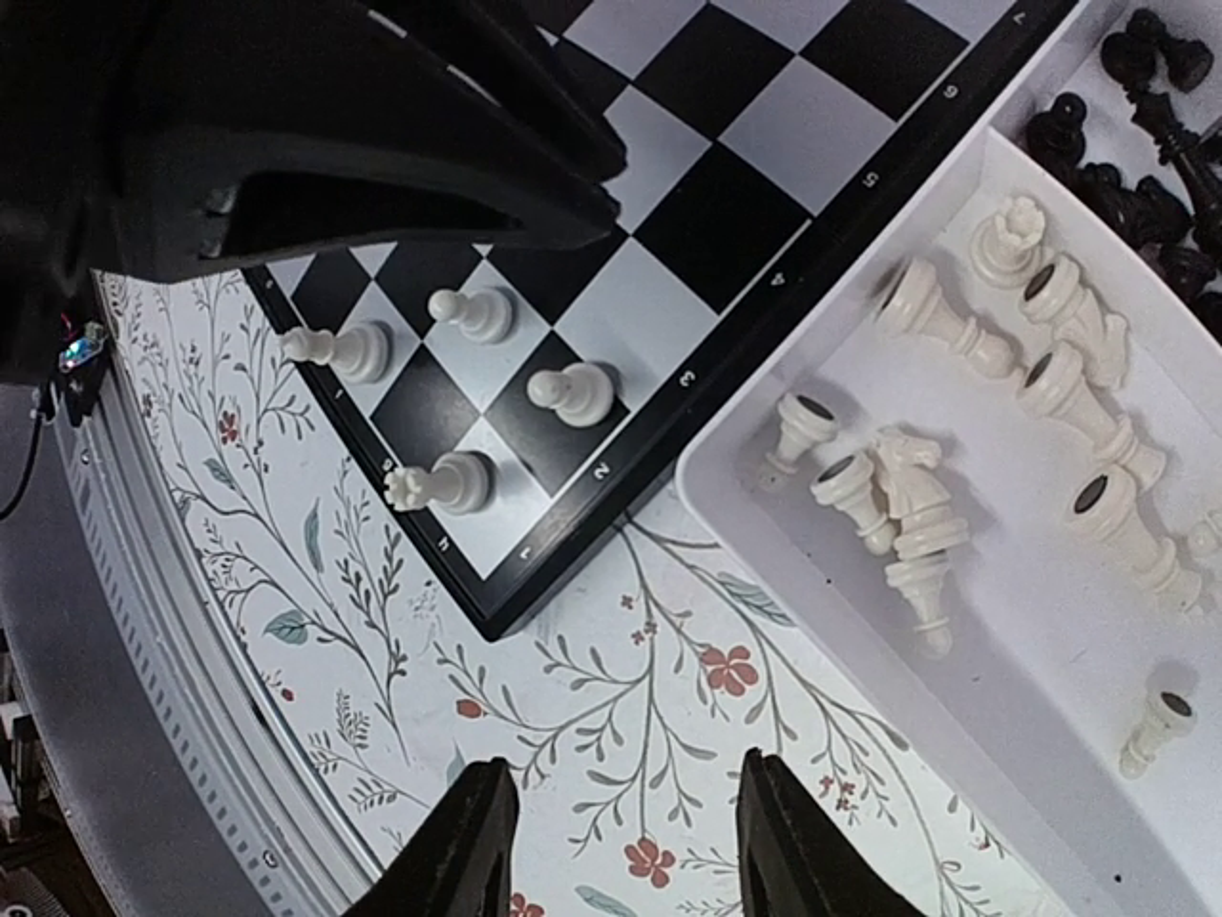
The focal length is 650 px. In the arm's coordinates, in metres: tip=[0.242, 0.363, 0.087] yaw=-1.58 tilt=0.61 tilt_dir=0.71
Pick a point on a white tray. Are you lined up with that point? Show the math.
White tray: at (1024, 715)
Where the gripper would land if it went straight down: (745, 651)
Error right in the image ≈ 0.075 m
Error up in the image ≈ -0.014 m
Image right, in the arm's axes = (cos(yaw), sin(yaw)) = (cos(-1.58), sin(-1.58)) = (-0.009, -1.000)
Image up, in the arm's axes = (-sin(yaw), cos(yaw)) = (1.000, -0.009)
Move = error right × image right + error up × image up = 0.075 × (-0.009, -1.000) + (-0.014) × (1.000, -0.009) = (-0.015, -0.075) m
Target = tip + move = (0.242, 0.363) + (-0.015, -0.075) = (0.227, 0.288) m
Distance to move = √((-0.015)² + (-0.075)²) = 0.076 m
Lined up (within 0.02 m)? 0.076 ≥ 0.02, so no
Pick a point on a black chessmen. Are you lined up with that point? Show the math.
Black chessmen: at (1054, 132)
Where the gripper would land if it went straight down: (745, 651)
Error right in the image ≈ 0.087 m
Error up in the image ≈ 0.126 m
Image right, in the arm's axes = (cos(yaw), sin(yaw)) = (cos(-1.58), sin(-1.58)) = (-0.009, -1.000)
Image up, in the arm's axes = (-sin(yaw), cos(yaw)) = (1.000, -0.009)
Move = error right × image right + error up × image up = 0.087 × (-0.009, -1.000) + 0.126 × (1.000, -0.009) = (0.125, -0.088) m
Target = tip + move = (0.242, 0.363) + (0.125, -0.088) = (0.367, 0.275) m
Distance to move = √(0.125² + (-0.088)²) = 0.153 m
Lined up (within 0.02 m)? 0.153 ≥ 0.02, so no
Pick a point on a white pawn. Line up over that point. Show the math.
White pawn: at (579, 392)
Where the gripper would land if it went straight down: (745, 651)
Error right in the image ≈ -0.034 m
Error up in the image ≈ 0.069 m
Image right, in the arm's axes = (cos(yaw), sin(yaw)) = (cos(-1.58), sin(-1.58)) = (-0.009, -1.000)
Image up, in the arm's axes = (-sin(yaw), cos(yaw)) = (1.000, -0.009)
Move = error right × image right + error up × image up = -0.034 × (-0.009, -1.000) + 0.069 × (1.000, -0.009) = (0.069, 0.033) m
Target = tip + move = (0.242, 0.363) + (0.069, 0.033) = (0.311, 0.396) m
Distance to move = √(0.069² + 0.033²) = 0.076 m
Lined up before moving (within 0.02 m)? 0.076 ≥ 0.02, so no
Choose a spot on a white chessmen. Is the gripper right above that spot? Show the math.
White chessmen: at (1058, 300)
Where the gripper would land if it went straight down: (745, 651)
Error right in the image ≈ 0.079 m
Error up in the image ≈ 0.084 m
Image right, in the arm's axes = (cos(yaw), sin(yaw)) = (cos(-1.58), sin(-1.58)) = (-0.009, -1.000)
Image up, in the arm's axes = (-sin(yaw), cos(yaw)) = (1.000, -0.009)
Move = error right × image right + error up × image up = 0.079 × (-0.009, -1.000) + 0.084 × (1.000, -0.009) = (0.083, -0.080) m
Target = tip + move = (0.242, 0.363) + (0.083, -0.080) = (0.325, 0.283) m
Distance to move = √(0.083² + (-0.080)²) = 0.115 m
Lined up (within 0.02 m)? 0.115 ≥ 0.02, so no
